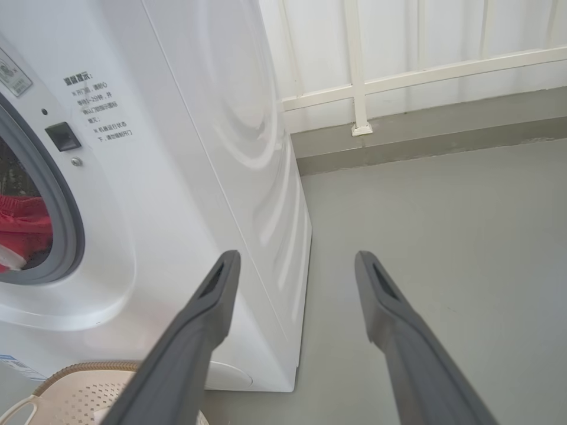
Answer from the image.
Input: camera to the pale railed wall at pixel x=442, y=65 distance pls
In millimeters, please.
Output: roughly 889 mm
Input: Pixel x=385, y=164 and pixel x=211, y=77: which one is nearer to the camera?
Output: pixel x=211, y=77
Input: In terms of distance from the camera, does pixel x=346, y=300 exceed pixel x=47, y=62?
Output: yep
Input: In the actual world, pixel x=49, y=192 is how far from the pale railed wall at pixel x=442, y=65, in millimeters?
Output: roughly 1046 mm
Input: Estimate how far from the lens pixel x=49, y=192 is. In millimeters, please.
Output: roughly 273 mm
Input: How far into the scene is pixel x=87, y=64, counting from the camera, in millimeters?
Output: roughly 179 mm
Input: Compute the norm of the vector from pixel x=346, y=300 to pixel x=385, y=164. In millimeters, please.
Output: roughly 514 mm
Input: So how far away from us is pixel x=234, y=199 in this picture, in millimeters?
Output: roughly 307 mm
